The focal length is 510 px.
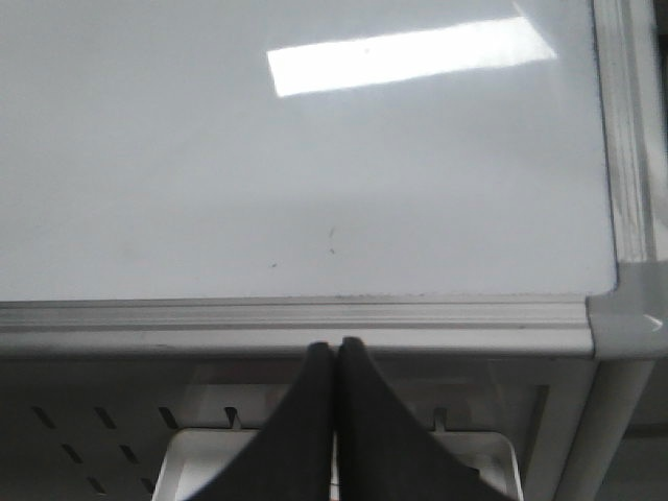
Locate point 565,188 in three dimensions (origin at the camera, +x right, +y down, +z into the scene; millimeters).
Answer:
(80, -18, 180)

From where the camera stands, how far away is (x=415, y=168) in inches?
7.42

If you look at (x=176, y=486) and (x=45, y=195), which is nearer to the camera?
(x=45, y=195)

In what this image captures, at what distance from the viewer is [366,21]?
0.200 meters

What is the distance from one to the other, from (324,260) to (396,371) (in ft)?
0.166

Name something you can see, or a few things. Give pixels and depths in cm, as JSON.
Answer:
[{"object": "white tray", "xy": [210, 459], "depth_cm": 31.4}]

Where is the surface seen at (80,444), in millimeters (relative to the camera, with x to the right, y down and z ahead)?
(-159, 127, 320)

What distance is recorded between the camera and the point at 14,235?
0.205 meters

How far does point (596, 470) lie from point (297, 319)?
196mm

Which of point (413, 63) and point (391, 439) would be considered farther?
point (413, 63)

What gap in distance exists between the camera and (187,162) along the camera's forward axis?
0.658 feet

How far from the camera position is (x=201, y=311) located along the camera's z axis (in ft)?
0.611

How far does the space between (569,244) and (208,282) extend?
12.9cm

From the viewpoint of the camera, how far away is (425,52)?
19.5 cm

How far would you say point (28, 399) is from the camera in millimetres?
284

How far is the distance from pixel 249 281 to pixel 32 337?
0.274ft

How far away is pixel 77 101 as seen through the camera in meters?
0.210

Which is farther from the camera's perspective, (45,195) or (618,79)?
(45,195)
